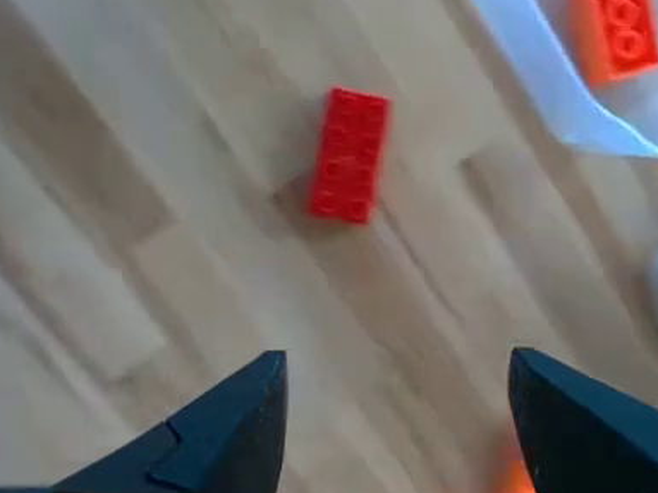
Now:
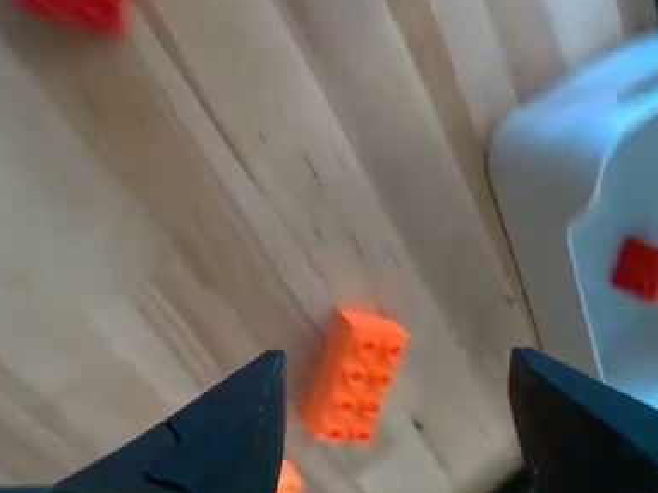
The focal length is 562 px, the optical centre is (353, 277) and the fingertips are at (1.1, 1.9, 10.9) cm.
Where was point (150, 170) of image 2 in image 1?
[379, 310]
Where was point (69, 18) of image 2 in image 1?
[336, 217]
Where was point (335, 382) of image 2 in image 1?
[519, 477]
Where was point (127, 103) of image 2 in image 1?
[367, 266]
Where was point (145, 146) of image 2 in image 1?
[377, 293]
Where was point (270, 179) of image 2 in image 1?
[464, 310]
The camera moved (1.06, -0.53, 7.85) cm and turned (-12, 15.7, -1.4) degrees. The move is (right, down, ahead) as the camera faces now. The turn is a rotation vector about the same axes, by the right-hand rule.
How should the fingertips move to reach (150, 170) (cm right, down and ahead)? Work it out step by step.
Match in image 1: (379, 310)
Lens distortion: small
Without the rotation = (379, 310) rotated by (12, -15.7, 1.4) degrees = (222, 189)
Parallax in x = 222 - 150 = 72 px
Pixels from centre = 222 - 353 = -131 px
Depth = (focal length * move right - pixels from centre * move ahead) / parallax = (562 * 1.06 - (-131) * 7.85) / 72 = (595.72 - (-1028.35)) / 72 = 1624.07 / 72 = 22.6 cm
Right of the camera = (x - centre x) * depth / focal length = (150 - 353) * 22.6 / 562 = -8.2 cm
Down from the camera = (y - centre y) * depth / focal length = (170 - 277) * 22.6 / 562 = -4.3 cm
From the fingertips = (right, down, depth) - fingertips = (-8.2, -4.3, 22.6) - (1.1, 1.9, 10.9) = (-9.3, -6.2, 11.7) cm
Between the fingers? no
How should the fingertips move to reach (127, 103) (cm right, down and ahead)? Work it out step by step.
Match in image 1: (367, 266)
Lens distortion: small
Without the rotation = (367, 266) rotated by (12, -15.7, 1.4) degrees = (209, 141)
Parallax in x = 209 - 127 = 82 px
Pixels from centre = 209 - 353 = -144 px
Depth = (focal length * move right - pixels from centre * move ahead) / parallax = (562 * 1.06 - (-144) * 7.85) / 82 = (595.72 - (-1130.4)) / 82 = 1726.12 / 82 = 21.1 cm
Right of the camera = (x - centre x) * depth / focal length = (127 - 353) * 21.1 / 562 = -8.5 cm
Down from the camera = (y - centre y) * depth / focal length = (103 - 277) * 21.1 / 562 = -6.5 cm
From the fingertips = (right, down, depth) - fingertips = (-8.5, -6.5, 21.1) - (1.1, 1.9, 10.9) = (-9.6, -8.4, 10.2) cm
Between the fingers? no
